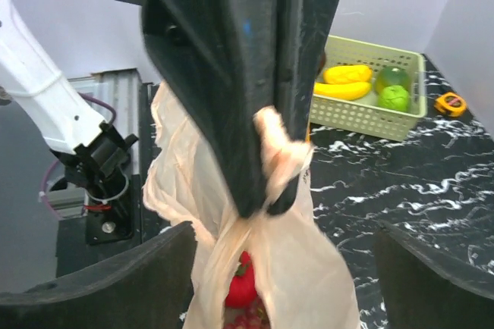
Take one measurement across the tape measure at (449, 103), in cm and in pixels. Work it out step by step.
True size ≈ 6.3 cm
Endpoints: (439, 97), (463, 113)
Apparent size = √((463 - 439)² + (113 - 97)²) = 29 px
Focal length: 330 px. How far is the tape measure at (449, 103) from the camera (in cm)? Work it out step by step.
Distance from the camera = focal length × true size / apparent size = 330 × 6.3 / 29 = 71.7 cm
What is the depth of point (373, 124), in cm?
65.7
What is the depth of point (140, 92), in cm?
71.2
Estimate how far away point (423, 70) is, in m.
0.689
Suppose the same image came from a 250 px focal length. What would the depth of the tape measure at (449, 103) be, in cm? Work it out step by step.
Distance from the camera = focal length × true size / apparent size = 250 × 6.3 / 29 = 54.3 cm
